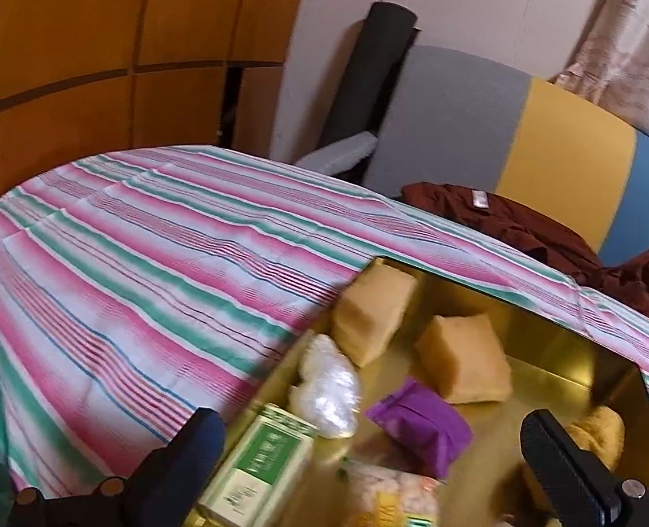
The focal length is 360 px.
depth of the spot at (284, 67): 49.3 inches
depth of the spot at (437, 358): 9.7 inches
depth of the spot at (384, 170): 39.9 inches
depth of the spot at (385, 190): 40.5 inches
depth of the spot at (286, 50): 47.4 inches
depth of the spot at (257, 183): 20.5 inches
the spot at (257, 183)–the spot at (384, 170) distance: 23.0 inches
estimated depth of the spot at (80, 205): 15.9 inches
